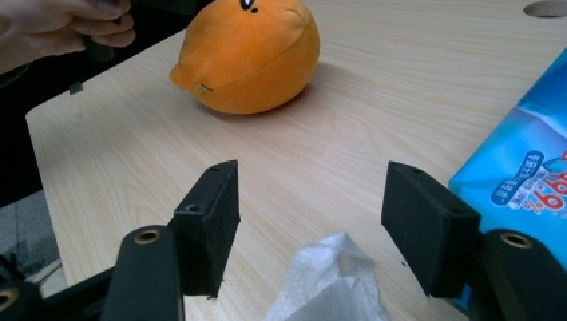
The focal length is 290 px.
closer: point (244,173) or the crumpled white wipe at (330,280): crumpled white wipe at (330,280)
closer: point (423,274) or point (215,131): point (423,274)
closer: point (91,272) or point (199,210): point (199,210)
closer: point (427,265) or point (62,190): point (427,265)
